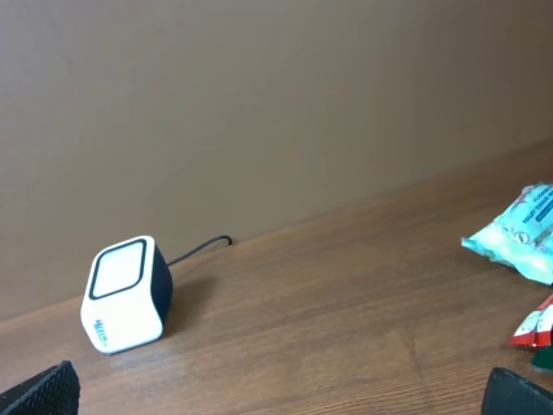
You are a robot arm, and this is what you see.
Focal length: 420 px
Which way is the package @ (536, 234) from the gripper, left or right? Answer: right
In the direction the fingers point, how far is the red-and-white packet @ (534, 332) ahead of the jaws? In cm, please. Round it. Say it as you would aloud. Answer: seventeen centimetres
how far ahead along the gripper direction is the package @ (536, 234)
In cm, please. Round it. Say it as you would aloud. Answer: twenty-seven centimetres
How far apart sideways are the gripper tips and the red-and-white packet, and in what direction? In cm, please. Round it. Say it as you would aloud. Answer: right: eighteen centimetres
